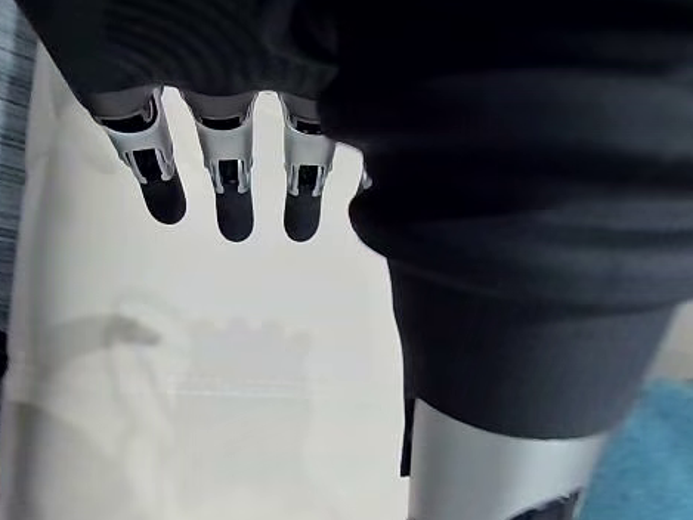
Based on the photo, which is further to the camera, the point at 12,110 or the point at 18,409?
the point at 12,110

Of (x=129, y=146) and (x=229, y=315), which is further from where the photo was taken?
(x=229, y=315)

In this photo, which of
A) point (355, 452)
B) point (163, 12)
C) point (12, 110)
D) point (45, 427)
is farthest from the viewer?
point (12, 110)

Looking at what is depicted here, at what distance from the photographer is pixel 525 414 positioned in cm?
6.0

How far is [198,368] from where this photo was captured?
27.6 cm

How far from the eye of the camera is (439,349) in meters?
0.064

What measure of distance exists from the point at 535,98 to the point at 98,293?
278 mm

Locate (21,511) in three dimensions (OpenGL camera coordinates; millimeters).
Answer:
(-193, -149, -245)

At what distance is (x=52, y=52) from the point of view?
8.4 cm

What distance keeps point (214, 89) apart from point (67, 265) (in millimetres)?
239

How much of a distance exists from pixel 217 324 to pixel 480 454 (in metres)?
0.247

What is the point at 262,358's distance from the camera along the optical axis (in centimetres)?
30.6

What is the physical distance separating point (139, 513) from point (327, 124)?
0.898 ft

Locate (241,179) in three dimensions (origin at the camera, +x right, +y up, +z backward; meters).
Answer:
(-0.041, 0.031, -0.175)

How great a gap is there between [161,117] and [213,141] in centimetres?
2.4

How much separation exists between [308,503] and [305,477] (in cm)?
1.9

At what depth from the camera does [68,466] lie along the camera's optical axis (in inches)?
9.66

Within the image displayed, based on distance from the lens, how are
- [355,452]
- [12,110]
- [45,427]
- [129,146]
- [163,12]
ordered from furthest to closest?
[12,110]
[355,452]
[45,427]
[129,146]
[163,12]

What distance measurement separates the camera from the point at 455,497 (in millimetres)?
69

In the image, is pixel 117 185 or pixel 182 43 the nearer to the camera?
pixel 182 43

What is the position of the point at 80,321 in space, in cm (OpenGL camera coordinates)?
(-16.2, -3.8, -26.2)

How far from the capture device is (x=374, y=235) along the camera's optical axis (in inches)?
2.49

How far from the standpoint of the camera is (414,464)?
76 millimetres
